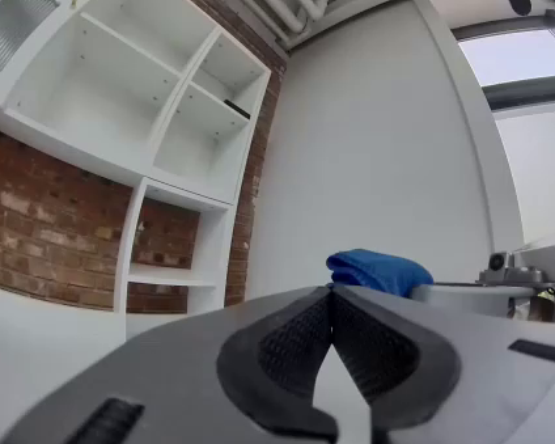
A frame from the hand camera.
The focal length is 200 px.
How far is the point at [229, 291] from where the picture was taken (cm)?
102 cm.
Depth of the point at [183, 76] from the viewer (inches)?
That's 21 in.
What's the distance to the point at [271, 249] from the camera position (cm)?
Maybe 100 cm.
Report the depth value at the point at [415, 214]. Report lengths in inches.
Estimated at 22 in.
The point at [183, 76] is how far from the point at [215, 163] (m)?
I'd say 0.37 m.
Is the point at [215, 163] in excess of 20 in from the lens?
Yep
